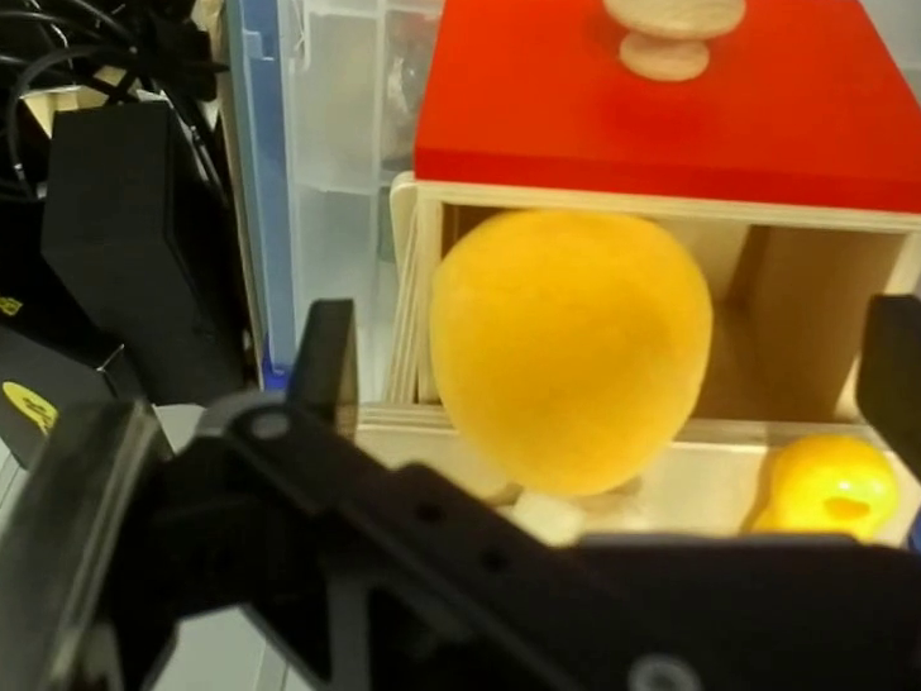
**Question:** Real dimensions only: which is smaller, the round wooden knob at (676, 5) or the round yellow-orange plushy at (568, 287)?
**Answer:** The round wooden knob.

**Question:** Which direction, right or left, would a robot push the small glossy yellow toy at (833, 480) to get it to the round yellow-orange plushy?
**Answer:** Left.

**Question:** To reach the small glossy yellow toy in this image, which way should the round yellow-orange plushy go vertically?
**Answer:** Down.

**Question:** For the small glossy yellow toy to reach the round wooden knob, which vertical direction in the image does it need to move?
**Answer:** Up.

**Question:** To get to the round wooden knob in this view, which way must the small glossy yellow toy slide, left or right?
**Answer:** Left.

